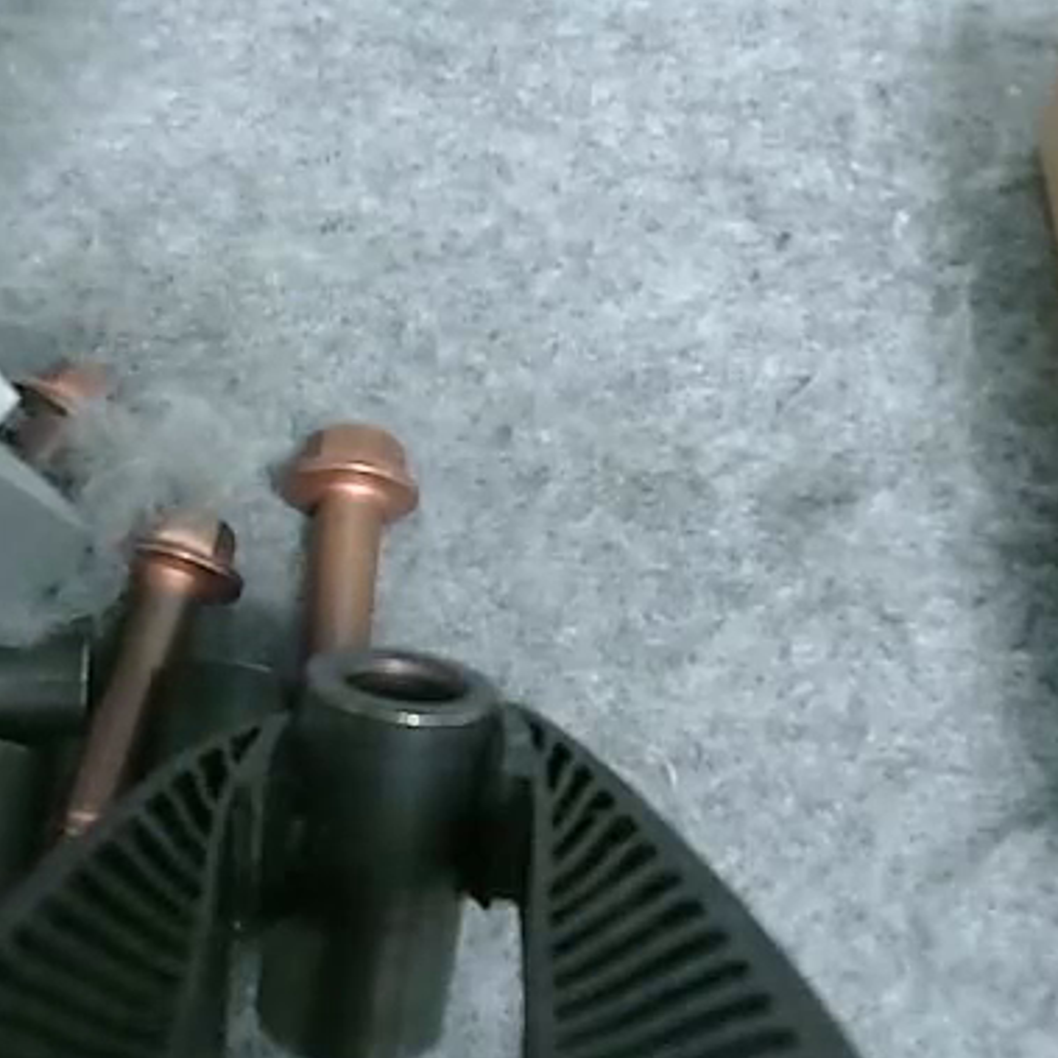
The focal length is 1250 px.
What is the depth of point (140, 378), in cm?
20.2
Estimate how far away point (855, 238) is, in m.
0.209
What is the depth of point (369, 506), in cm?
17.7
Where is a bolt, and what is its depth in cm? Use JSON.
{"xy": [347, 478], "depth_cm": 17.7}
